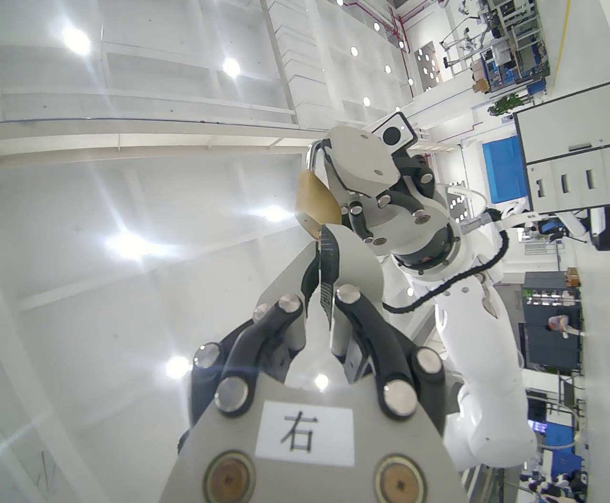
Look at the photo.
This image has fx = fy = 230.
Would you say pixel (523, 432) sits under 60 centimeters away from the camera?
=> Yes.
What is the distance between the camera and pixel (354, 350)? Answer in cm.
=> Approx. 8.8 centimeters.
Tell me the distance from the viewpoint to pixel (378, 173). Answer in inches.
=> Approx. 6.2 inches.
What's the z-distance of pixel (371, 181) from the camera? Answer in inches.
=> Approx. 6.1 inches.
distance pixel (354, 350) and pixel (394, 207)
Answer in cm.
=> Approx. 12.4 centimeters.
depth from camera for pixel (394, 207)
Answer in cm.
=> Approx. 17.8 centimeters.
